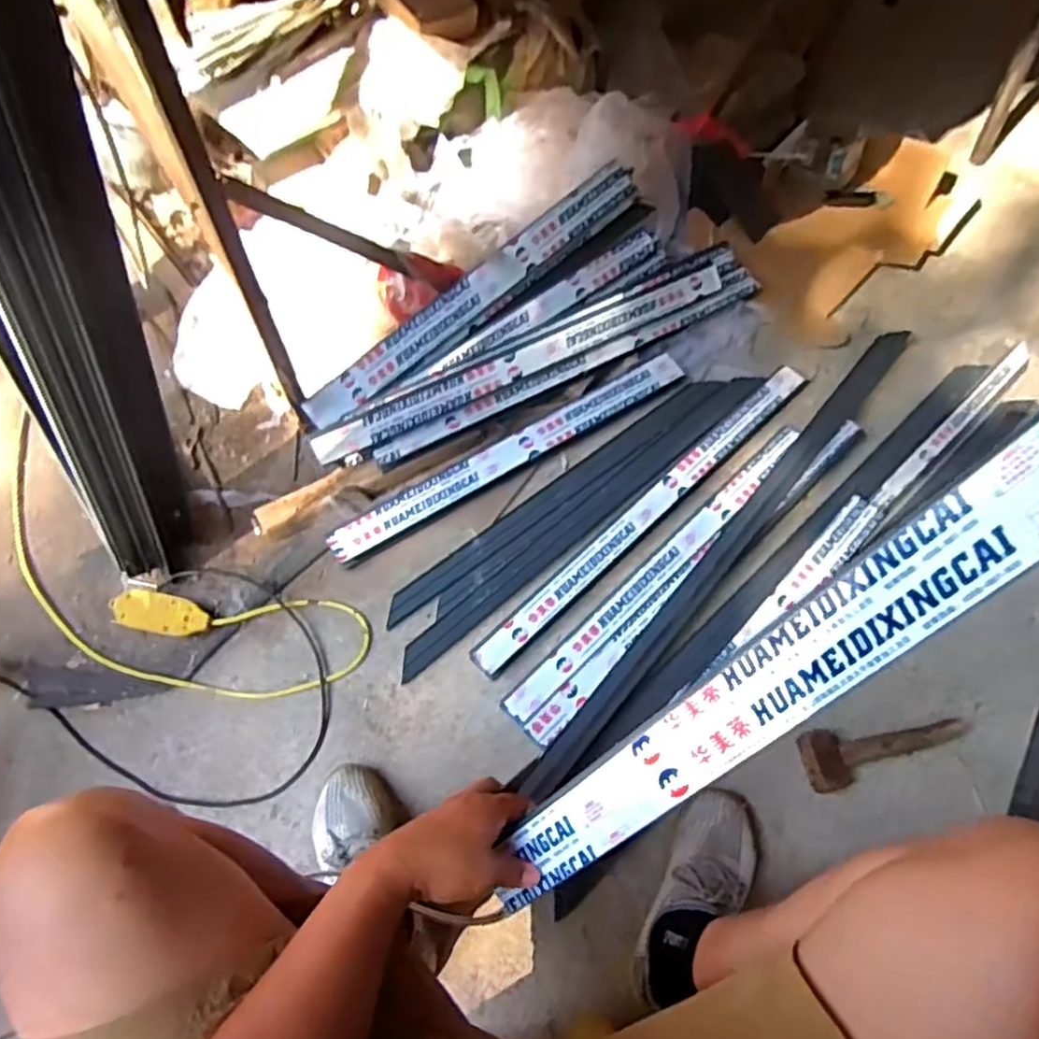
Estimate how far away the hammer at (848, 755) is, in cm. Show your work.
Edge pixels: (805, 773), (964, 720)
Real size parallel to the image plane ≈ 22.4 cm
Size in pixels = √((964 − 805)² + (773 − 720)²) = 168 px
Focal length ≈ 700 px
Depth = focal length × real size ÷ size in pixels = 700 × 22.4 ÷ 168 = 93.3 cm
